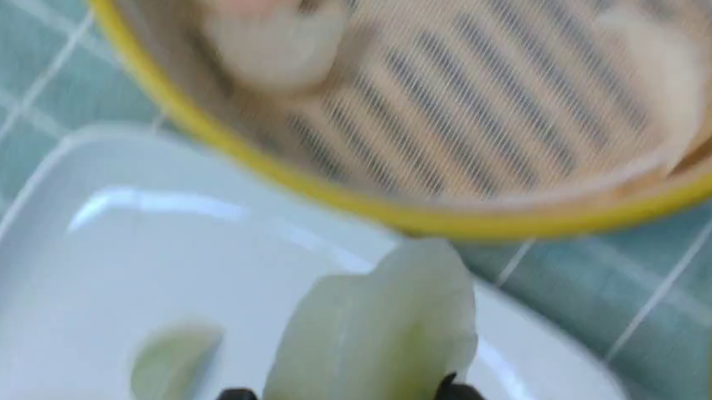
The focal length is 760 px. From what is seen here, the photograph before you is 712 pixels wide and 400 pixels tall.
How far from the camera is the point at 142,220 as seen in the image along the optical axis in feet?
0.884

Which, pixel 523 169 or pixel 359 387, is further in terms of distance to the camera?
pixel 523 169

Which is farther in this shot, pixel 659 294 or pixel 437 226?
pixel 659 294

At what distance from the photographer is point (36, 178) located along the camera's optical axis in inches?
10.52

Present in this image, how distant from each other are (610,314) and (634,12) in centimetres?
10.3

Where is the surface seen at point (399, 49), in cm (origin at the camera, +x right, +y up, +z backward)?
(1.4, 5.0, -25.7)

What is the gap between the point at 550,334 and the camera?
26.9cm

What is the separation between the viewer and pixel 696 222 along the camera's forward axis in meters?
0.277

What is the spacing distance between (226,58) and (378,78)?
52mm

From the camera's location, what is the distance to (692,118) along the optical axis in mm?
251

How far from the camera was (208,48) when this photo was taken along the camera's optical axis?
0.853ft

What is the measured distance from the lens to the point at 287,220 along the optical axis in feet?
0.886

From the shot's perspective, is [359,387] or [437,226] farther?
[437,226]

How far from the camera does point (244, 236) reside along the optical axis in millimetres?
270

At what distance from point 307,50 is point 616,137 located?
107 mm

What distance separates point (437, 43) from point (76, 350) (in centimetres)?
16.7

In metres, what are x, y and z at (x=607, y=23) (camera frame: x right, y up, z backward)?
(0.082, 0.057, -0.259)
